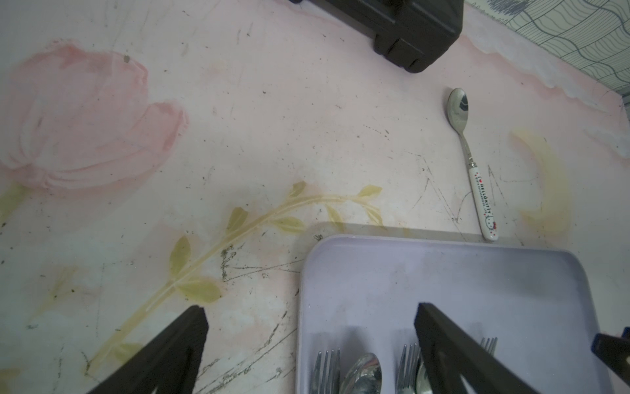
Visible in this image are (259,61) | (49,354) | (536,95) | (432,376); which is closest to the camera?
(432,376)

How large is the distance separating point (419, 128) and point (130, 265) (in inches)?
11.85

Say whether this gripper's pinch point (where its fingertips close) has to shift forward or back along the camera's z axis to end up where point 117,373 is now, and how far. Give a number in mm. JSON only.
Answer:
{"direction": "back", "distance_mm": 34}

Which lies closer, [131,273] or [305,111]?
[131,273]

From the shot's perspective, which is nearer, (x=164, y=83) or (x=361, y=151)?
(x=164, y=83)

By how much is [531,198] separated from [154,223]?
439mm

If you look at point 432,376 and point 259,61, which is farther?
point 259,61

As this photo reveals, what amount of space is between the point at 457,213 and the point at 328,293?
0.581 feet

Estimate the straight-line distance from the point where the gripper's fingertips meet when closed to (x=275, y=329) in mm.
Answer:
93

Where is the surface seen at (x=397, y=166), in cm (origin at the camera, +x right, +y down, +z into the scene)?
(9.3, -2.7, 24.1)

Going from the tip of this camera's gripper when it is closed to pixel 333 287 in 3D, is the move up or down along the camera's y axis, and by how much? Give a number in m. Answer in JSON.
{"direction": "down", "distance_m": 0.025}

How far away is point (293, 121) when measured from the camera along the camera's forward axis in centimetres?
21.4

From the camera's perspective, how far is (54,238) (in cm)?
14.2

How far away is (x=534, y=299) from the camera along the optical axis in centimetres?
26.1

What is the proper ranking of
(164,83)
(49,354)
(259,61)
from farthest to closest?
(259,61)
(164,83)
(49,354)

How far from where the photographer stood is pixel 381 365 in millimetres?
188

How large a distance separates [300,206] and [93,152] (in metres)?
0.157

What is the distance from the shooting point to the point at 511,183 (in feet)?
0.972

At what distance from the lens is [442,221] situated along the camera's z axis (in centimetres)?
24.4

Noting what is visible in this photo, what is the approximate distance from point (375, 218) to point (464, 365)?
15.5 cm

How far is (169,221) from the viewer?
16.4 centimetres

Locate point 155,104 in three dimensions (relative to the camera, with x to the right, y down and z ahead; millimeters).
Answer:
(-127, -66, 179)

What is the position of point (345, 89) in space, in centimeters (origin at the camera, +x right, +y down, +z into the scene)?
(3.7, -10.6, 24.2)

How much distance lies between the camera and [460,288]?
0.231m

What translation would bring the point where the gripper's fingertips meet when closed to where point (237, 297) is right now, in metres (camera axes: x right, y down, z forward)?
(-0.056, 0.023, 0.071)

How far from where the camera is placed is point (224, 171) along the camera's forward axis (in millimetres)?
184

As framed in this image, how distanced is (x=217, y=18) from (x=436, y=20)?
213mm
